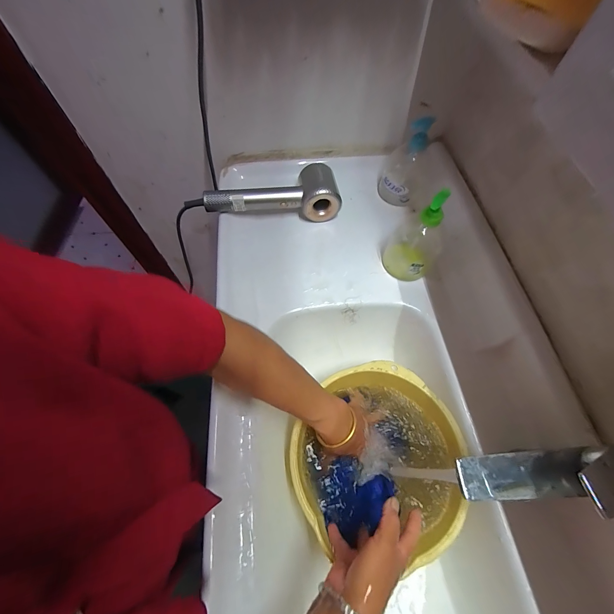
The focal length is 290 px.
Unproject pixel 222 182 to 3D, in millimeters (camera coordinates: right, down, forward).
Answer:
(-176, -260, 608)

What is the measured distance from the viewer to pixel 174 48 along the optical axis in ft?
1.999

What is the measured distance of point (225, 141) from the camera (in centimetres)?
63.9

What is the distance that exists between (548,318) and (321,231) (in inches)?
15.34

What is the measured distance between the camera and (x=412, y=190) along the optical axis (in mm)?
580

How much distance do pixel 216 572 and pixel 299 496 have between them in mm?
117

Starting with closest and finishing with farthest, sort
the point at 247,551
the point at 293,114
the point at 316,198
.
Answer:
the point at 247,551 < the point at 316,198 < the point at 293,114

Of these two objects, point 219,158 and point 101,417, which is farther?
point 219,158

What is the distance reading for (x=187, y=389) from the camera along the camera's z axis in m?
0.601

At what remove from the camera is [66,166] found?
0.660 m

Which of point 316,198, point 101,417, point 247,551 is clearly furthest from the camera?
point 316,198

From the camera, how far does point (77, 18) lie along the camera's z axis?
53.2cm

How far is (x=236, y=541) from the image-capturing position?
0.345 metres

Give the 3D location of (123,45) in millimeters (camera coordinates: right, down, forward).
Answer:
(-380, -541, 603)

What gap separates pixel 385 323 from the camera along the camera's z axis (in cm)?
53.5

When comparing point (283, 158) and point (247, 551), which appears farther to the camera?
point (283, 158)

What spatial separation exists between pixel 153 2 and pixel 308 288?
0.486 meters

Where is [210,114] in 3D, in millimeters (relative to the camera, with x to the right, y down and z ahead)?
(-189, -380, 576)

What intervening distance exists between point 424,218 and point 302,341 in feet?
0.965

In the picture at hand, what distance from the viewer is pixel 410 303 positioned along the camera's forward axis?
51.5 centimetres

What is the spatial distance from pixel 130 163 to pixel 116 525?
26.29 inches

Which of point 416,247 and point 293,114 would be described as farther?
point 293,114

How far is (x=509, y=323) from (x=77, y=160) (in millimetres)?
906
